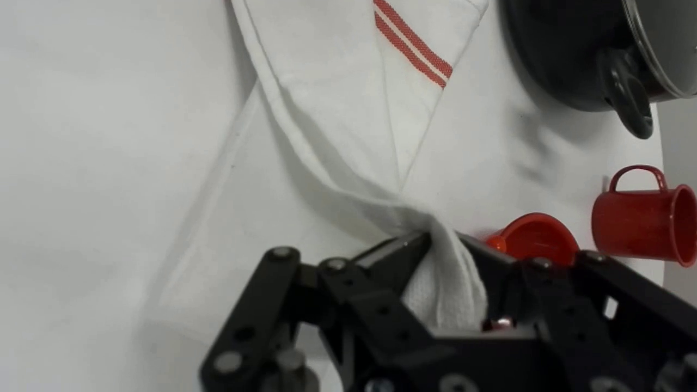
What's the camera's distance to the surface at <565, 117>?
0.465 metres
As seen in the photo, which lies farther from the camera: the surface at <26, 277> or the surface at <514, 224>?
The surface at <514, 224>
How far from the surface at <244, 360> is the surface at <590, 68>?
0.404 metres
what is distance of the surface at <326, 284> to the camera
0.112 metres
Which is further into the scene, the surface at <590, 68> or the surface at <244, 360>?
The surface at <590, 68>
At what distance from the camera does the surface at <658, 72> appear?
0.343 metres
